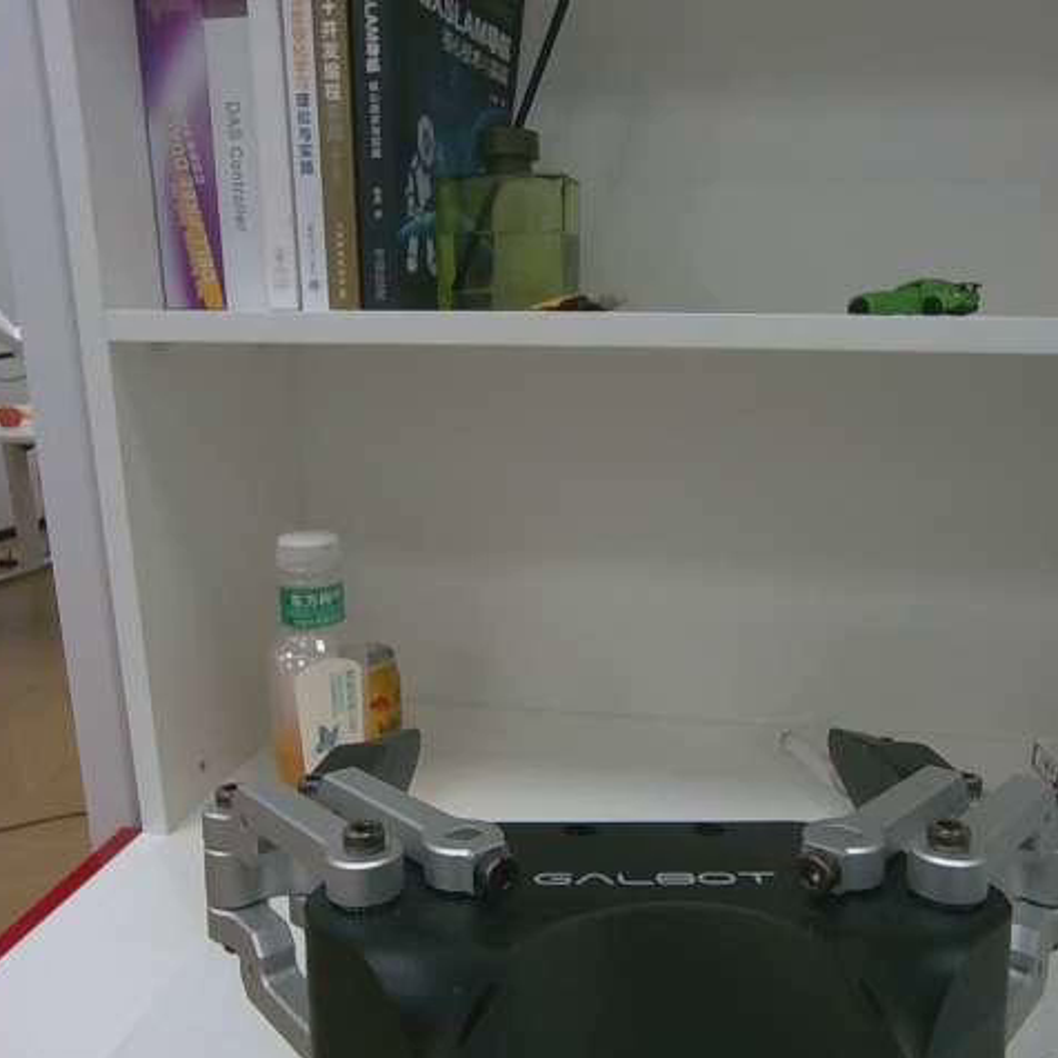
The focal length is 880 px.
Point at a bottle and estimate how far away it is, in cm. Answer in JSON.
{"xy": [505, 223], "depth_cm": 57.1}
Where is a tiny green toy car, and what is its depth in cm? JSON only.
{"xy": [916, 298], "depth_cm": 54.3}
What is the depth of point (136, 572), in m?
0.546
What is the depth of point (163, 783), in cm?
58.4
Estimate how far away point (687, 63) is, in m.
0.647
